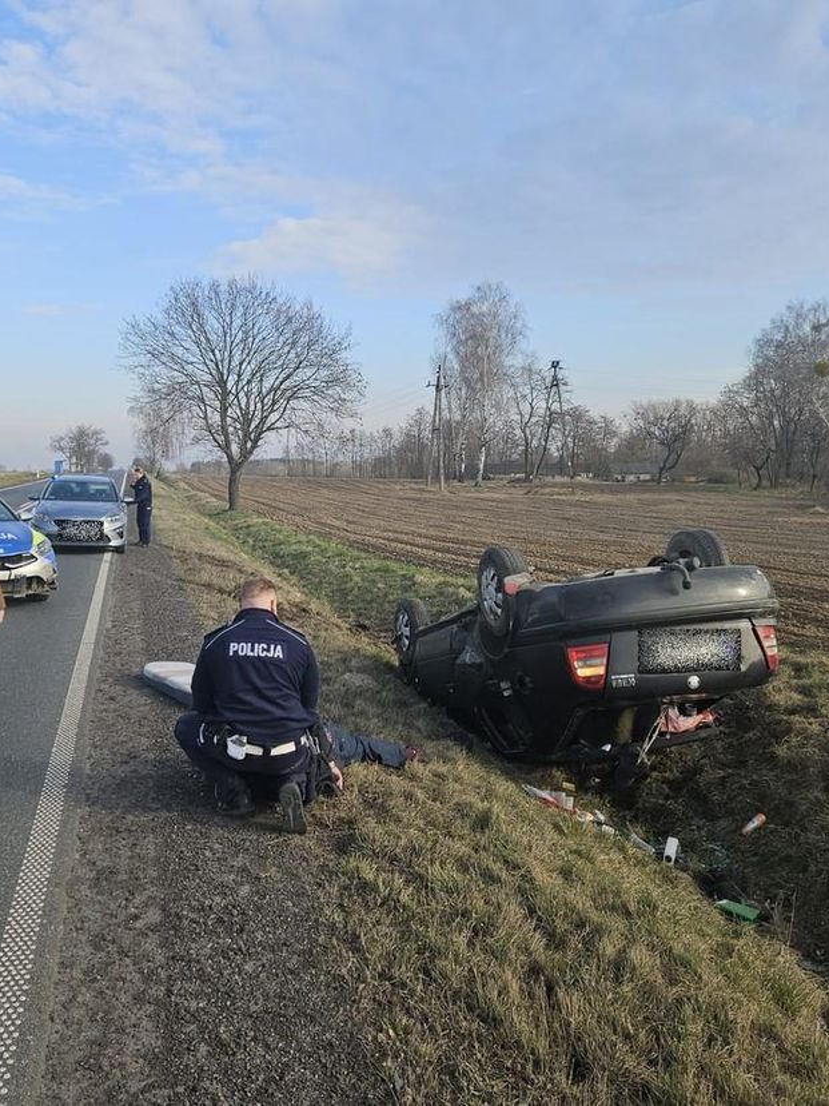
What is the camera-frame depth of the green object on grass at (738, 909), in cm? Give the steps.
Opposite edges: (715, 904), (761, 918)
True size parallel to the image plane ≈ 25.8 cm
Size in the image = √((761 - 715)² + (918 - 904)²) = 48 px
Focal length ≈ 810 px
Depth = focal length × true size / size in the image = 810 × 25.8 / 48 = 435.4 cm
